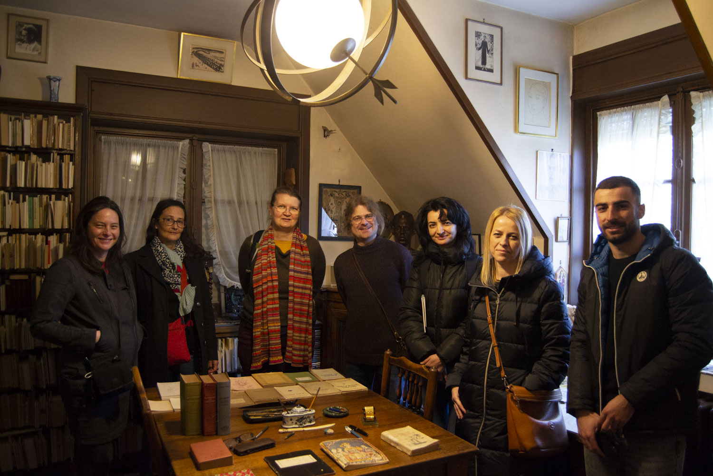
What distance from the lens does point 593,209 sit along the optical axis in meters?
3.54

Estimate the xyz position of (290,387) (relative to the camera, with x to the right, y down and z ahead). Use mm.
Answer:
(-279, 631, 2158)

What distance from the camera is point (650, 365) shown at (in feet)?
5.32

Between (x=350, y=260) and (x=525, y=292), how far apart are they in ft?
3.62

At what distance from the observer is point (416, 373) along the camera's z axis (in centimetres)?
210

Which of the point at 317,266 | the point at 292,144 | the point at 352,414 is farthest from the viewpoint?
the point at 292,144

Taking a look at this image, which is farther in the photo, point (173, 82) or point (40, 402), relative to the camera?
point (173, 82)

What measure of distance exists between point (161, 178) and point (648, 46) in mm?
3509

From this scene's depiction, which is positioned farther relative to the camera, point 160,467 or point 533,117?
point 533,117

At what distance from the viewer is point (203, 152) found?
4.20 m

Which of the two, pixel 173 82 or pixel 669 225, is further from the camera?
pixel 173 82

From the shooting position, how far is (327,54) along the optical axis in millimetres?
1408

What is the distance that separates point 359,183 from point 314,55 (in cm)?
325

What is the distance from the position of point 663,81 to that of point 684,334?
79.7 inches

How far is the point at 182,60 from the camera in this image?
3.84m

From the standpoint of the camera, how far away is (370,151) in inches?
175

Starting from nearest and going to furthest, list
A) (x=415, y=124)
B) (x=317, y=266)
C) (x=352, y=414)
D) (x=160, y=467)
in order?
(x=160, y=467)
(x=352, y=414)
(x=317, y=266)
(x=415, y=124)

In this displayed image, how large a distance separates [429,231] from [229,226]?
2294mm

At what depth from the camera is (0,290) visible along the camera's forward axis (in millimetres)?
3178

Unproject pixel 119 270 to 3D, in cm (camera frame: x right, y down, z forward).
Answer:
(-120, 16, 257)

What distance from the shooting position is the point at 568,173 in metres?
3.46

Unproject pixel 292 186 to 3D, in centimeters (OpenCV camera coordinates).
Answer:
(-54, -43, 429)

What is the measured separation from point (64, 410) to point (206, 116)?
7.46 feet
